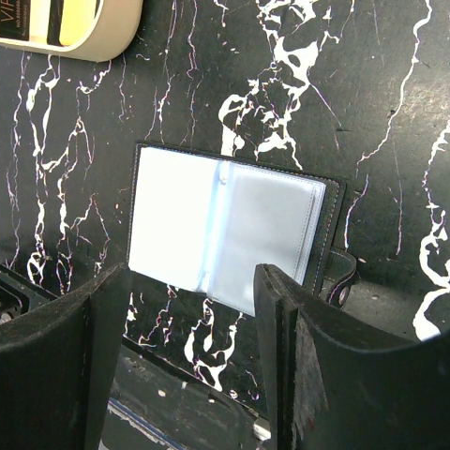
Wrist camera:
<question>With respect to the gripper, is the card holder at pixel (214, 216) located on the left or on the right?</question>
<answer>Right.</answer>
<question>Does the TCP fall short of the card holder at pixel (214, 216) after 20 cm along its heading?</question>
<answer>Nope.</answer>
